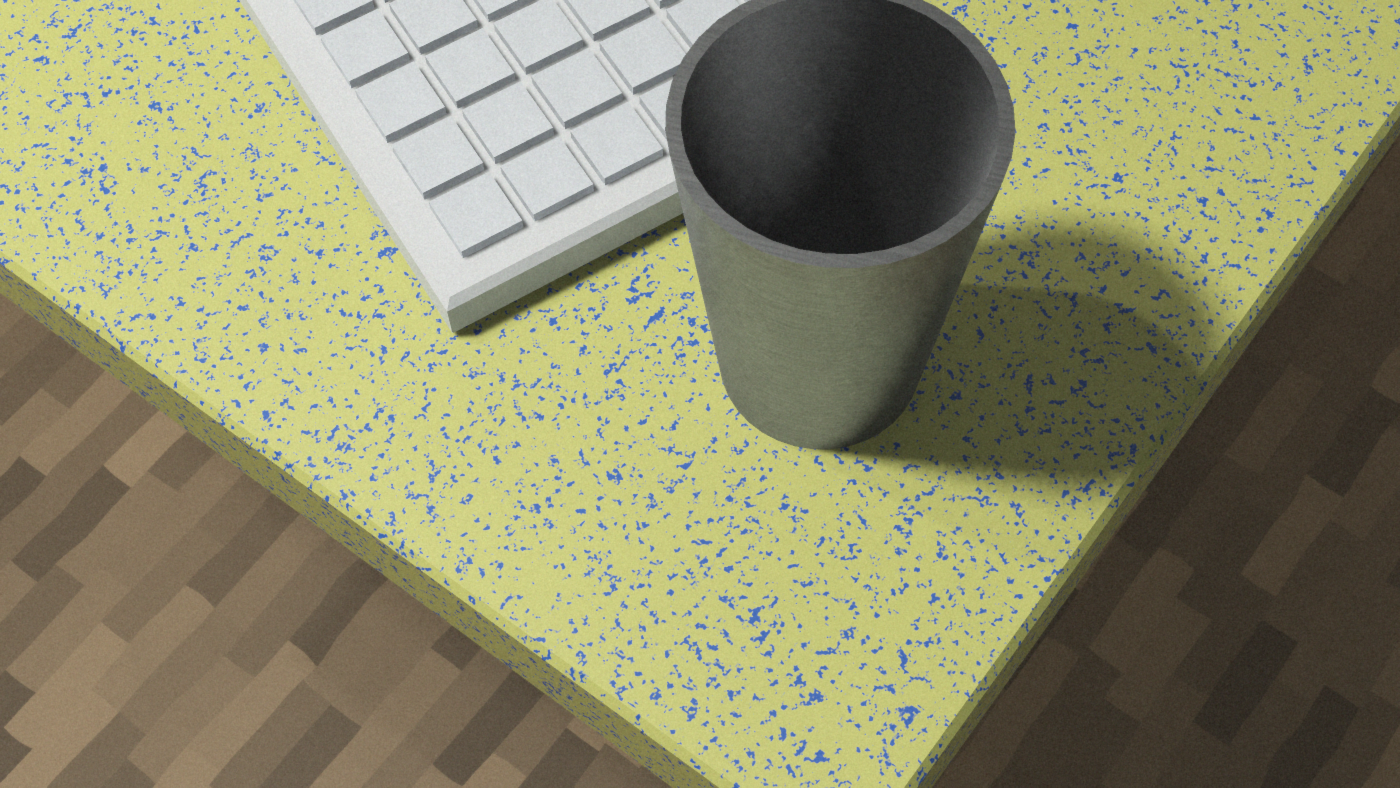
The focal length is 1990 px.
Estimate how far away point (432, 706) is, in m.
1.133
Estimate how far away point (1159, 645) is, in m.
1.145
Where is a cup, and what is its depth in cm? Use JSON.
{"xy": [834, 176], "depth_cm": 43.9}
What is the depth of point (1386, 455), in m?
1.200
